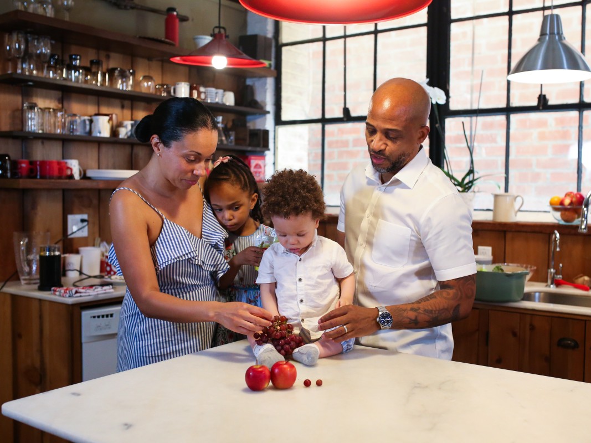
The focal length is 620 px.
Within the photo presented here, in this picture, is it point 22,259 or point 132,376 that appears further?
point 22,259

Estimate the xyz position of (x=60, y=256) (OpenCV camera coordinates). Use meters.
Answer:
(-1.28, 0.19, 3.42)

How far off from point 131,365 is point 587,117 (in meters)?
3.03

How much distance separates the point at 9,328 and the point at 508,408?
2980 mm

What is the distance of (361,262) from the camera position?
6.67 ft

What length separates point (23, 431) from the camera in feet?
11.2

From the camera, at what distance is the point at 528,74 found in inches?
125

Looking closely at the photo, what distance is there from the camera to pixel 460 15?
163 inches

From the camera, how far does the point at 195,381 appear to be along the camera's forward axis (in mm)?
1529

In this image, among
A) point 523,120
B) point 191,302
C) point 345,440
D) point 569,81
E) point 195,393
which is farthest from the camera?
point 523,120

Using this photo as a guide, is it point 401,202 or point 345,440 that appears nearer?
point 345,440

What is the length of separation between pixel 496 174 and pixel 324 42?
5.82 ft

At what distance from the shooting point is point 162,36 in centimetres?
444

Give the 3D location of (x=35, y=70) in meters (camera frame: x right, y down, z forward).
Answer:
(-1.45, -0.84, 3.49)

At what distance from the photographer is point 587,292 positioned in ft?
10.3

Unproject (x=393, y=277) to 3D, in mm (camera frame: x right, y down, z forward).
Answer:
(308, 175, 1940)

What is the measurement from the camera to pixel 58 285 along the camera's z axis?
11.2 ft

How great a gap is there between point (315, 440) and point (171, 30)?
3.66 m

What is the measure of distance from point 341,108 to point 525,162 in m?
1.52

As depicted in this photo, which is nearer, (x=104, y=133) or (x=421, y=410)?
(x=421, y=410)

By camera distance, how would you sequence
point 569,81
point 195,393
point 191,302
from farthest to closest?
point 569,81, point 191,302, point 195,393

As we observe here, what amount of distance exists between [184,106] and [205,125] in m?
0.09

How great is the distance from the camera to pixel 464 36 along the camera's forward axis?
13.6ft
